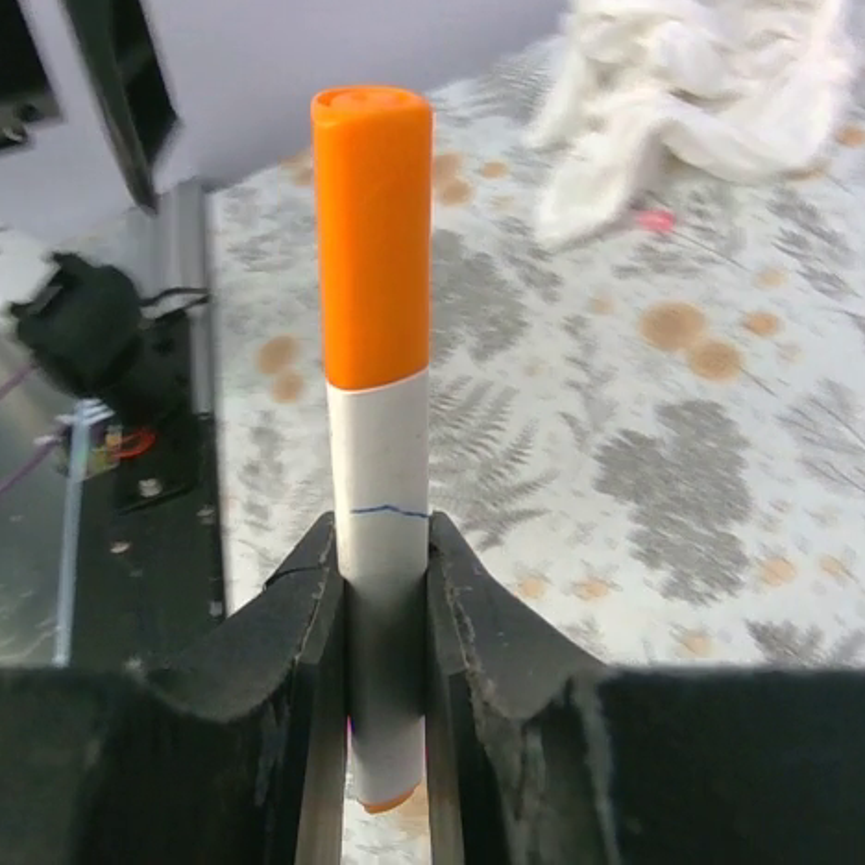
Input: In the real world, how long is the orange cap at (x=370, y=117) in metres?
Output: 0.031
Input: For this photo, is the white cloth at (x=703, y=78) or the orange cap at (x=370, y=117) closer to the camera?
Output: orange cap
Input: Could you tell me the width of the orange cap at (x=370, y=117) in metres?
Output: 0.012
